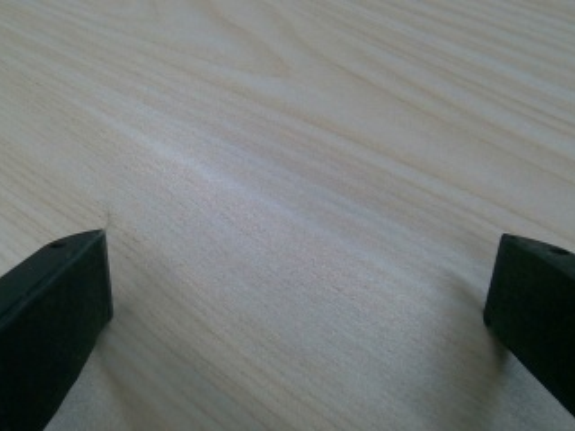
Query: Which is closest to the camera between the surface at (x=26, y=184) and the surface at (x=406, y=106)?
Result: surface at (x=26, y=184)
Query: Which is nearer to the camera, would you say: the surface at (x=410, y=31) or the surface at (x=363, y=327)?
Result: surface at (x=363, y=327)
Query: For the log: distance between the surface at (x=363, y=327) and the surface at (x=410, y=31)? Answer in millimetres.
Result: 112
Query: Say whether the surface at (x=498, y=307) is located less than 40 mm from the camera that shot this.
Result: No
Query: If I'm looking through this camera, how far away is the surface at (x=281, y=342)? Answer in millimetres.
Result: 94
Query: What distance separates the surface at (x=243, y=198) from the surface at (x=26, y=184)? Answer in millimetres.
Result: 64
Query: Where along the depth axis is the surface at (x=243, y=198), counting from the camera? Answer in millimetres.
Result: 111
